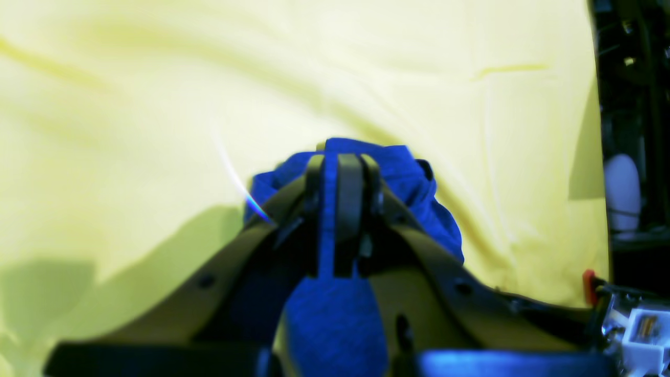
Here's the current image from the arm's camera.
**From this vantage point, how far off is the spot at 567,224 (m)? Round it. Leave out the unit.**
0.45

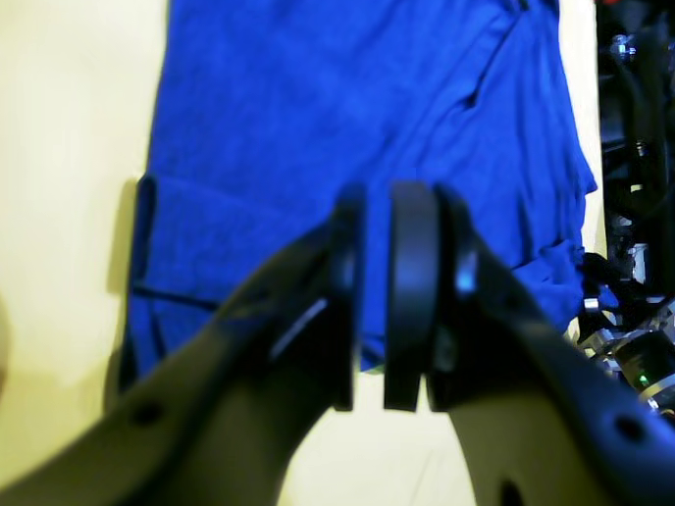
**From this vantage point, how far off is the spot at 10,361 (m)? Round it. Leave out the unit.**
0.17

